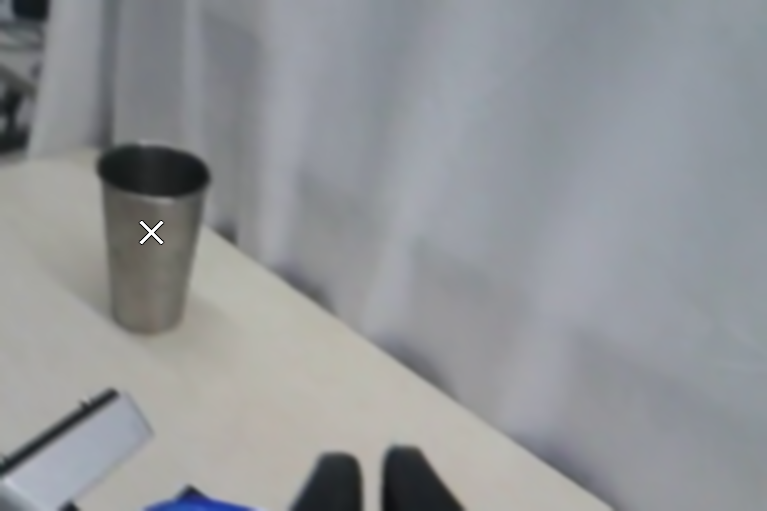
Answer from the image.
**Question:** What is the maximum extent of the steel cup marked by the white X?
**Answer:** 0.173 m

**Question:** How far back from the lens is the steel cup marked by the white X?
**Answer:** 0.626 m

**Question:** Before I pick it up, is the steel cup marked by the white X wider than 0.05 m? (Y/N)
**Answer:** Y

